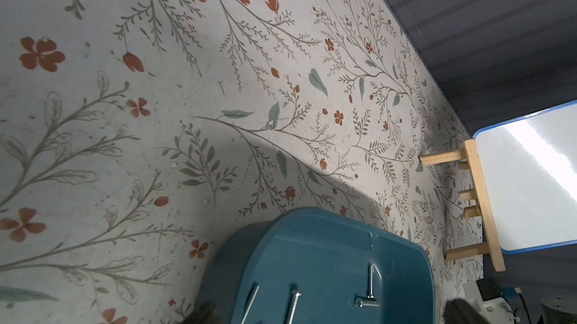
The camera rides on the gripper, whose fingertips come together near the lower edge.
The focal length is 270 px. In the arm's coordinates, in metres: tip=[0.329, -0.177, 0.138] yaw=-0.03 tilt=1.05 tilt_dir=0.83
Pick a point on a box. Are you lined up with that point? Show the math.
Box: at (320, 245)
Where the gripper would land if lowered straight down: (190, 278)
Gap right in the picture ~ 0.115 m
Gap up in the picture ~ 0.015 m
Picture right, in the arm's axes = (cos(yaw), sin(yaw)) = (cos(-0.03), sin(-0.03)) = (1.000, -0.030)
Picture up, in the arm's axes = (-sin(yaw), cos(yaw)) = (0.030, 1.000)
Move = gap right * picture right + gap up * picture up = 0.115 * (1.000, -0.030) + 0.015 * (0.030, 1.000) = (0.115, 0.012) m
Target = tip + move = (0.329, -0.177) + (0.115, 0.012) = (0.444, -0.165) m
Distance to move = sqrt(0.115**2 + 0.012**2) = 0.116 m
Lined up (within 0.02 m)? 0.116 >= 0.02, so no
